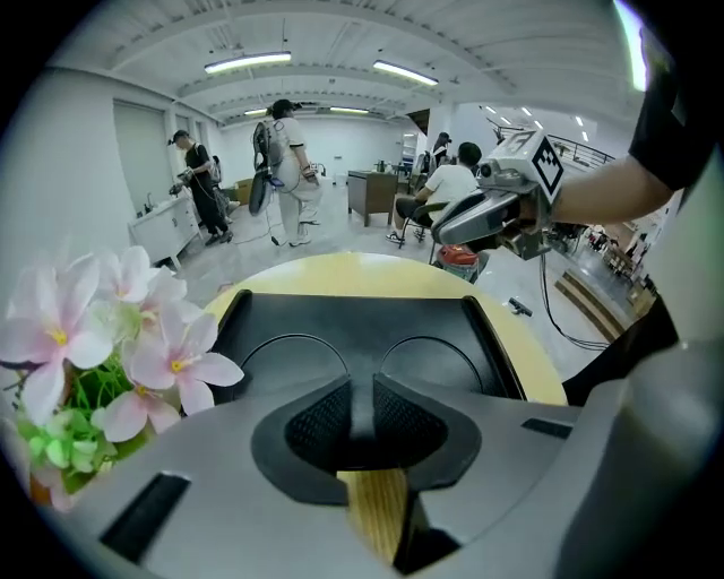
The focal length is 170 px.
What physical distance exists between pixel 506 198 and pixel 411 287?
0.21m

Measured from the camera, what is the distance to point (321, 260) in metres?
0.36

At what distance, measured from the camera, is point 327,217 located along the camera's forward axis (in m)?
2.84

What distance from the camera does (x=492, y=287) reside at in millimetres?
1610

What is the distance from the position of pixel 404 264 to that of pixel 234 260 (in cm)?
207.2

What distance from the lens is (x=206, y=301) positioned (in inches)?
47.79

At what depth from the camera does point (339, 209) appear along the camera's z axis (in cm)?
324.6

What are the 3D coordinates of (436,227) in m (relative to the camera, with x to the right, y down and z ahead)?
(0.097, -0.082, 0.199)

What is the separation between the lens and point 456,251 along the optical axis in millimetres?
1116

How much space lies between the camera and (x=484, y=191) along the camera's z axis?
185 mm

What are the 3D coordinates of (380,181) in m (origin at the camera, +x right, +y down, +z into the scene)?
(0.291, -1.530, 2.114)

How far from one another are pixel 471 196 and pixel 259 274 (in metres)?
0.39

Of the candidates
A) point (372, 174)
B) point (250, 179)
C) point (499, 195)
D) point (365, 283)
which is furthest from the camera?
point (250, 179)

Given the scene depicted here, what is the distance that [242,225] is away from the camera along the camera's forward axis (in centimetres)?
259.6

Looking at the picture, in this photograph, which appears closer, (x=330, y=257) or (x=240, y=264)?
(x=330, y=257)

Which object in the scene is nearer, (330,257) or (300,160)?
(330,257)

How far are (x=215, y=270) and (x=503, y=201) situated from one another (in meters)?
2.25
